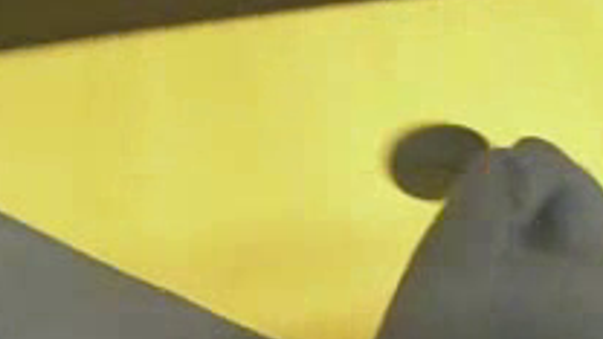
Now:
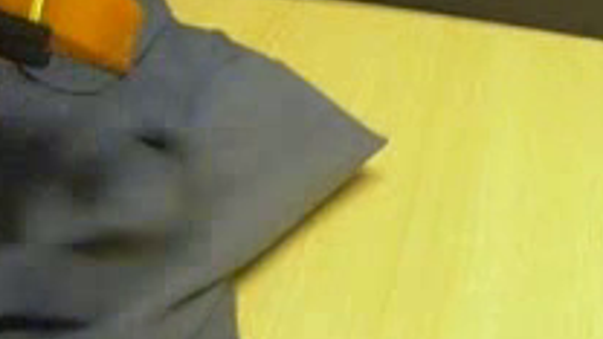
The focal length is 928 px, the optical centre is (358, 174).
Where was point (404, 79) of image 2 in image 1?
[47, 142]
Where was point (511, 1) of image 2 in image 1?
[138, 16]
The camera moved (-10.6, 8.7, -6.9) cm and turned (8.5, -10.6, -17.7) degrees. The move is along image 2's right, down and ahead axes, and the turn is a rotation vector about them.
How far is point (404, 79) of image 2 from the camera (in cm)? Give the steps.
In image 1: (47, 142)
Lens distortion: too large to triangulate
Estimated depth ≈ 57.6 cm
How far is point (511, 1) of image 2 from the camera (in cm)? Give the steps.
In image 1: (138, 16)
Lens distortion: too large to triangulate
Estimated depth ≈ 60.3 cm
